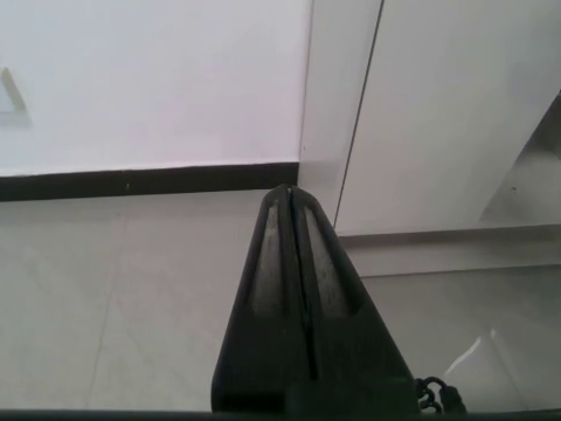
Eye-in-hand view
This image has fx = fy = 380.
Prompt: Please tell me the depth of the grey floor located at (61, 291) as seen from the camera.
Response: ~24.7 inches

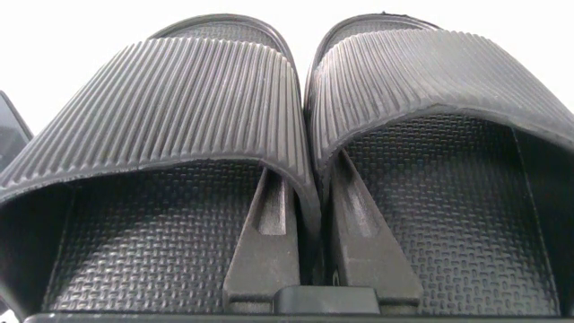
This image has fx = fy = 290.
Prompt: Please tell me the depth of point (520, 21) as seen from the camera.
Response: ~14.1 inches

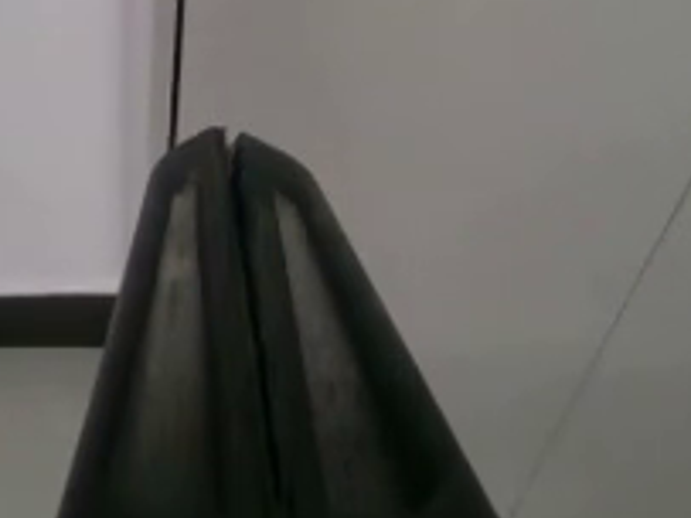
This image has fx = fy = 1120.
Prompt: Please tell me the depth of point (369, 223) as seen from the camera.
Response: ~19.9 inches

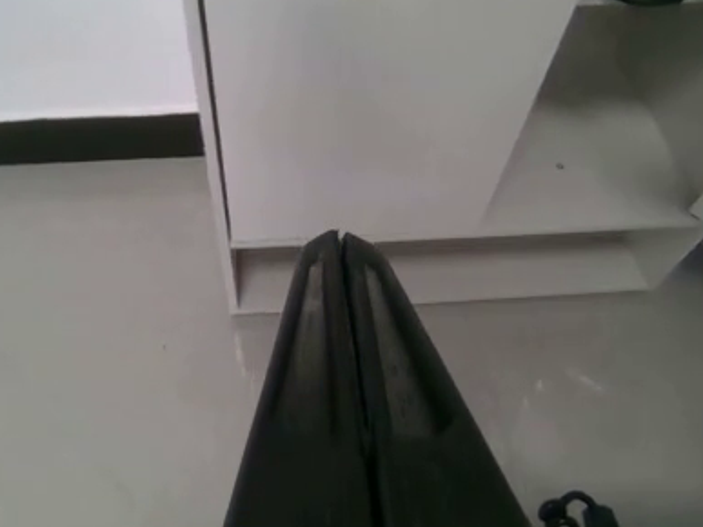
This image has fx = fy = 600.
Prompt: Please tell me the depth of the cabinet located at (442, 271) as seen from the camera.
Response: ~26.9 inches

